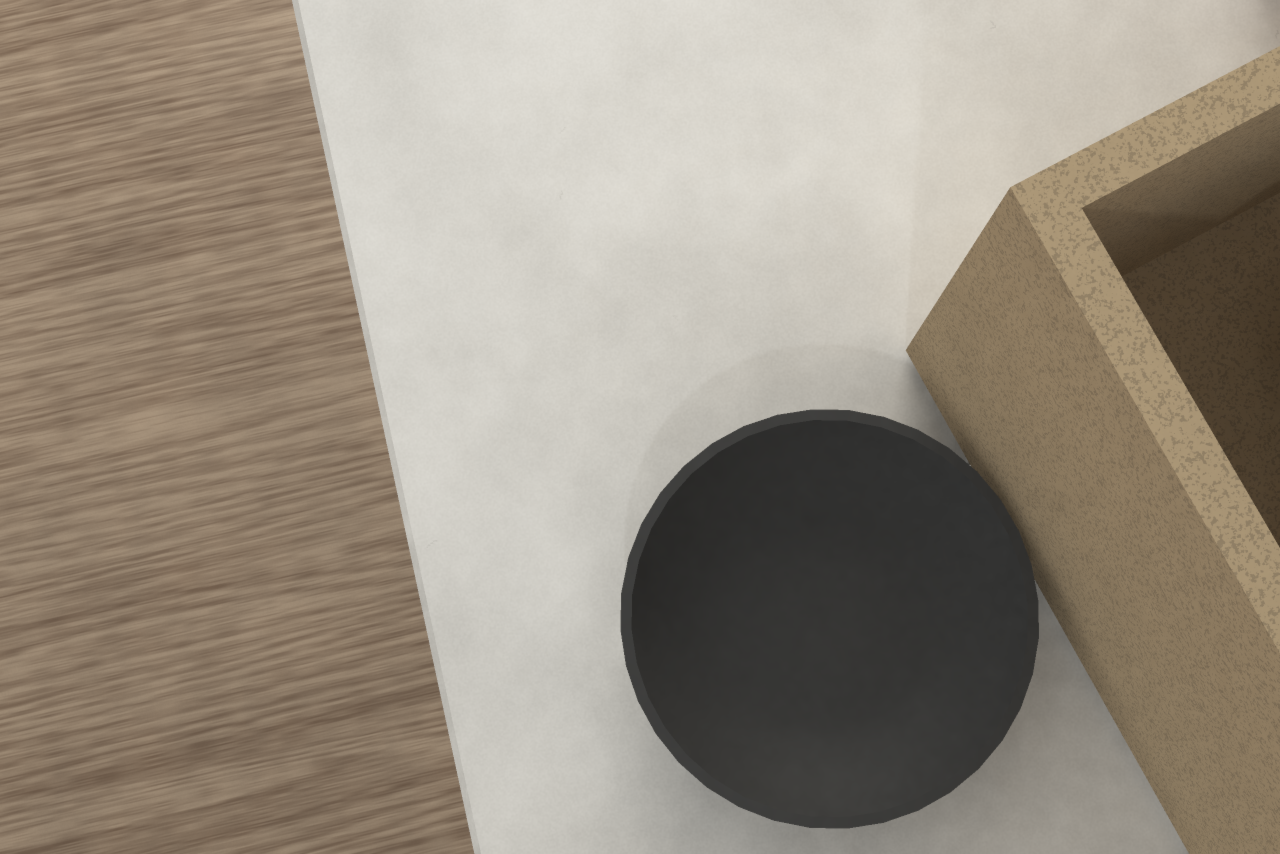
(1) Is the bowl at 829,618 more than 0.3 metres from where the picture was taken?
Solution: yes
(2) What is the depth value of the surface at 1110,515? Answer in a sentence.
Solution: The surface at 1110,515 has a depth from the camera of 0.467 metres.
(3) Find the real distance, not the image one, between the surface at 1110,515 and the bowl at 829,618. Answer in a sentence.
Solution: The vector from the surface at 1110,515 to the bowl at 829,618 has a length of 0.121 metres.
